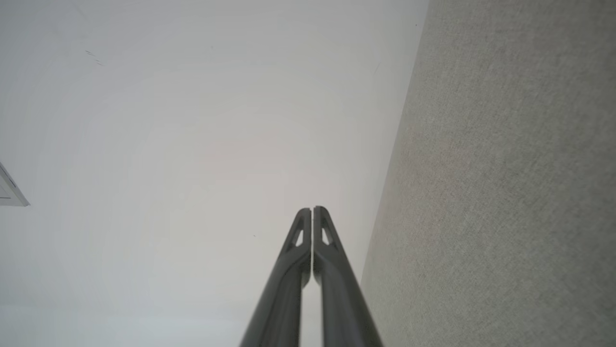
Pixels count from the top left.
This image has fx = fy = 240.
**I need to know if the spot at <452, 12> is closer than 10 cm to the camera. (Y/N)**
N

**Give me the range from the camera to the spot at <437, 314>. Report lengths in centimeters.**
24.5 cm

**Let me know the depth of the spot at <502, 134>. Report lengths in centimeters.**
16.7 cm

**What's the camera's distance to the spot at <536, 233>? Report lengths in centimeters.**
14.2 cm

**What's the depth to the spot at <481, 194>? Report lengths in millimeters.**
187 mm

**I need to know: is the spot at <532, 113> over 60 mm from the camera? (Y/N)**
Y

